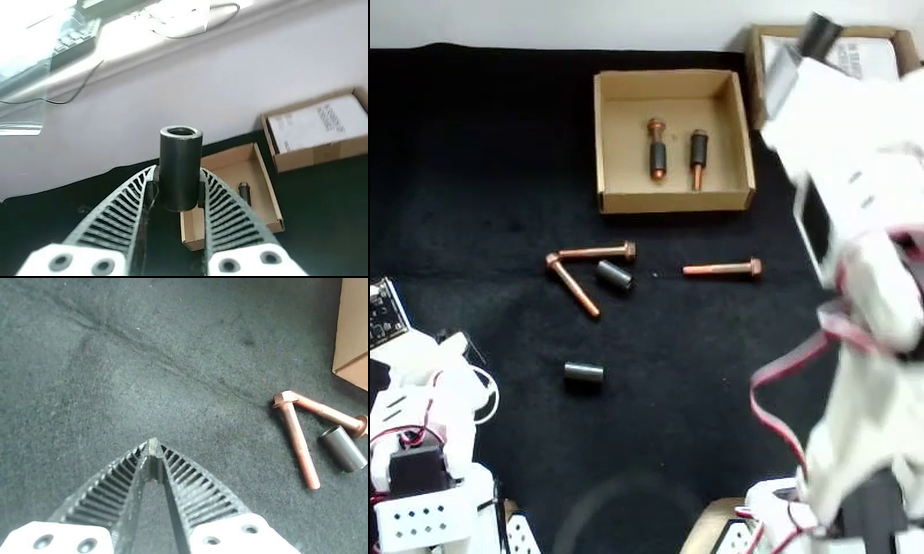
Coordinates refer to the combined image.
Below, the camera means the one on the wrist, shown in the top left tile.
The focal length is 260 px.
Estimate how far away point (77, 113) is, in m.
0.522
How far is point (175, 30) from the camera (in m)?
0.392
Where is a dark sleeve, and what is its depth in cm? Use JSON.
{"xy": [180, 152], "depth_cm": 11.9}
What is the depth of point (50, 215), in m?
0.622
